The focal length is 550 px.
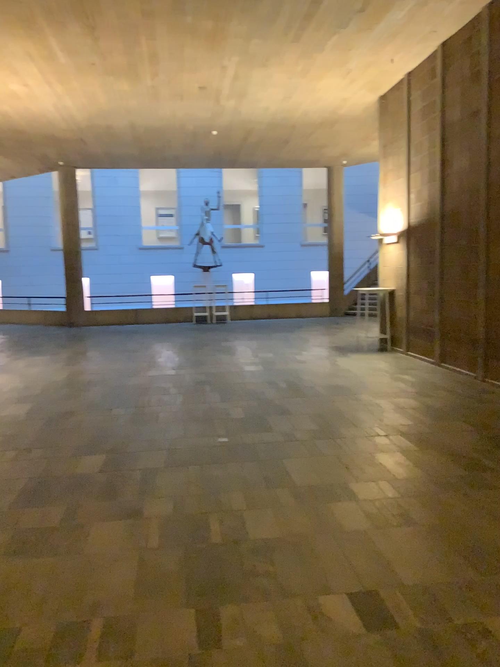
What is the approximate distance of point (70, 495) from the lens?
3.86m

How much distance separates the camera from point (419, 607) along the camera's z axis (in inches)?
99.3

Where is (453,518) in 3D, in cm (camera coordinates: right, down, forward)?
(126, 118, 339)

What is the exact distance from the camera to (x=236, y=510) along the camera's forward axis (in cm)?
357

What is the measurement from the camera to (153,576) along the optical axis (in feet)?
9.24

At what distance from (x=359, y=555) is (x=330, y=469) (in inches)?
50.9

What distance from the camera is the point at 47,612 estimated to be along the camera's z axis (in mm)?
2547

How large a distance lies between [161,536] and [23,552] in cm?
76

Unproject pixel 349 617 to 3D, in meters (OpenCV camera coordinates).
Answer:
(0.45, 1.30, 2.46)

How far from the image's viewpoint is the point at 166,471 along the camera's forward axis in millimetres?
4258

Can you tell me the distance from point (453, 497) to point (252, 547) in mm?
1485

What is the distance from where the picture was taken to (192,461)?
14.7 ft

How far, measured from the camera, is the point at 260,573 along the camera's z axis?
282 cm

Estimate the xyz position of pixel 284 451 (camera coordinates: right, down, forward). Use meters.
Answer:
(0.30, 1.06, 4.70)

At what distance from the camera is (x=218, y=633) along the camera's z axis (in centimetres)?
238
